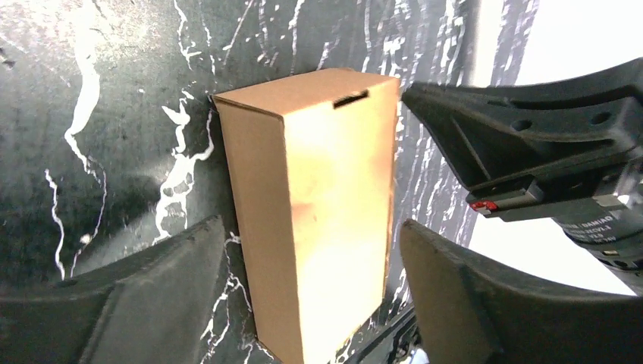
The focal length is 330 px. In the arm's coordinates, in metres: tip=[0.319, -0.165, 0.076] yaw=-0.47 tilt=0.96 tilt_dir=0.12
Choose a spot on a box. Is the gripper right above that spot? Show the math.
Box: at (311, 213)
Where the gripper would land: (287, 214)
Error right in the picture ≈ 0.011 m
Error up in the picture ≈ -0.001 m
Picture right, in the arm's axes = (cos(yaw), sin(yaw)) = (cos(-0.47), sin(-0.47)) = (0.892, -0.453)
Picture up, in the arm's axes = (-sin(yaw), cos(yaw)) = (0.453, 0.892)
Move = error right × picture right + error up × picture up = 0.011 × (0.892, -0.453) + (-0.001) × (0.453, 0.892) = (0.009, -0.006) m
Target = tip + move = (0.319, -0.165) + (0.009, -0.006) = (0.328, -0.171) m
Length of the move = √(0.009² + (-0.006)²) = 0.011 m
Lined up (within 0.02 m)? 0.011 < 0.02, so yes
